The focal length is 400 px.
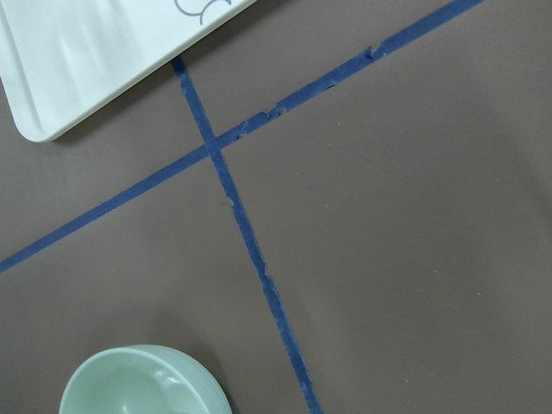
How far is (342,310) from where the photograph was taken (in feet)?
0.885

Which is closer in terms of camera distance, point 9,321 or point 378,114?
point 378,114

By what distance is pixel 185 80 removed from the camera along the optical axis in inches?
12.30

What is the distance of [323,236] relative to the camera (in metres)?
0.274

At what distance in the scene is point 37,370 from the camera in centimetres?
37.2

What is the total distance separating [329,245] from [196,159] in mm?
122

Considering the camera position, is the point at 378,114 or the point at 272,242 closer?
the point at 378,114

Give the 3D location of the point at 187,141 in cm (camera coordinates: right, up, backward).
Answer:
(-7.0, 5.1, -31.2)

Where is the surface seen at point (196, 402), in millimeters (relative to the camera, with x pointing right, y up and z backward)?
(-61, -150, -303)

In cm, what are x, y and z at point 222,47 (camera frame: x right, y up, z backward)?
(-4.1, 12.0, -30.0)

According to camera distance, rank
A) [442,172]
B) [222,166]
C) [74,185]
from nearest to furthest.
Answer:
[442,172], [222,166], [74,185]

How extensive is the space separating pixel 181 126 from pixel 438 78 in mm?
188

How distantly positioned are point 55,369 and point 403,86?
1.242 ft

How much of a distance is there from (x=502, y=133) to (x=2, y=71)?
1.390 ft

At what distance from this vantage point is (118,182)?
33.6 cm

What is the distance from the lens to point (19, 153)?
378 mm

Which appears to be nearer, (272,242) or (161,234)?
(272,242)

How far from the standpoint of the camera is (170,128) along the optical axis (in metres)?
0.318

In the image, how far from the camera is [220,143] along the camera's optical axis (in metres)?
0.302

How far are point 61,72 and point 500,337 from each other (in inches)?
15.73

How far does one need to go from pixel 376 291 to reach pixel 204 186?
0.147m

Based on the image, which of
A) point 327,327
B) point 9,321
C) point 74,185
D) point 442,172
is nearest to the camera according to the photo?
point 442,172

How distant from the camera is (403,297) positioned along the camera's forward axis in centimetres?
25.6
